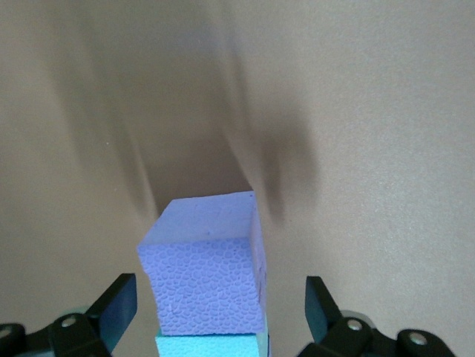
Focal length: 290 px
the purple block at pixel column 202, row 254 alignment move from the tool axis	8 millimetres left; 29 millimetres up
